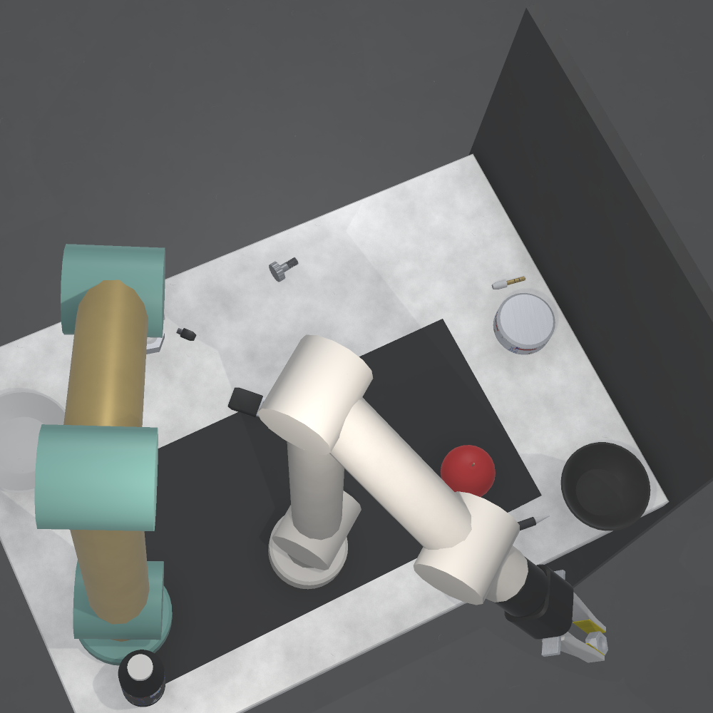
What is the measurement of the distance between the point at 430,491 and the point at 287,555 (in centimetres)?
53.9

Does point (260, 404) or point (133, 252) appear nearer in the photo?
point (133, 252)

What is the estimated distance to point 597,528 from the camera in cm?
202.7

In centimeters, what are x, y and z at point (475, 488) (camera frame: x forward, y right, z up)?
(200.6, 16.1, -17.8)

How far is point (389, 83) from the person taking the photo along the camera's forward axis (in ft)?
10.11

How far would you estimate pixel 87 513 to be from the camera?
1329 millimetres

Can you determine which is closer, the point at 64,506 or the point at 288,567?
the point at 64,506

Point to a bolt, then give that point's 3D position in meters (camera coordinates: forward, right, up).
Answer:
(281, 269), at (2.116, -0.107, 0.124)

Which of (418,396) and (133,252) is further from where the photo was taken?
(418,396)

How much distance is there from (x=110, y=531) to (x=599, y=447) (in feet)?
2.89

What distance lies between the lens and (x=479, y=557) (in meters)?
1.49

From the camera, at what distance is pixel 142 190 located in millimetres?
2940

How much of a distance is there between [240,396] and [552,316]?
46.1 centimetres

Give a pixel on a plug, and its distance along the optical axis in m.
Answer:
(246, 402), 2.063 m

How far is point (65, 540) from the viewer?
6.497ft

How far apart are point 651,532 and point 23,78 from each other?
1528mm

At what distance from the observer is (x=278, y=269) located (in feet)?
6.93

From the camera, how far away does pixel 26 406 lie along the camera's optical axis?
2.02 metres

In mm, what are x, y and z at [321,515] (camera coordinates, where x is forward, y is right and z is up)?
(1721, -40, -184)
